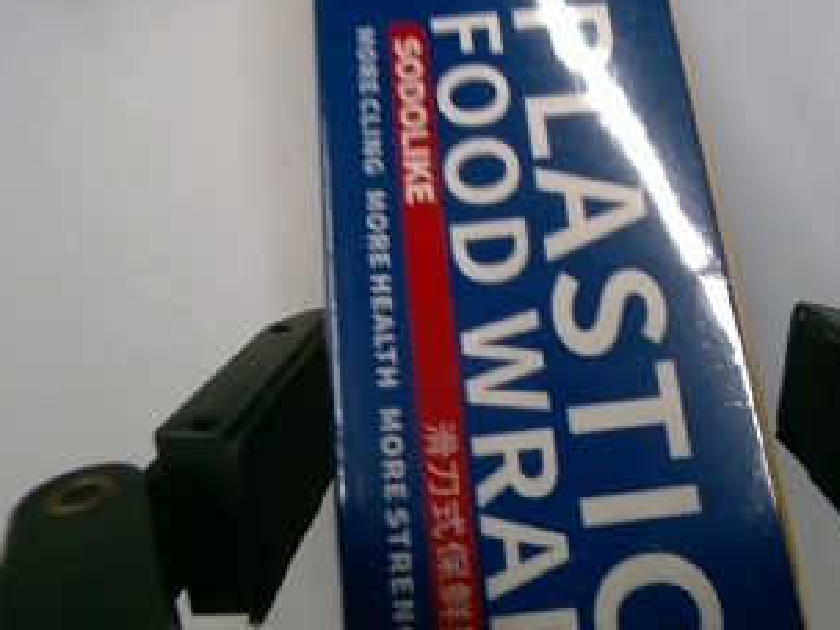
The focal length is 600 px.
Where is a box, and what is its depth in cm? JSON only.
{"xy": [556, 487], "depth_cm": 7.1}
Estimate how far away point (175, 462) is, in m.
0.059
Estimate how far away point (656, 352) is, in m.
0.075
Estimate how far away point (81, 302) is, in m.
0.131
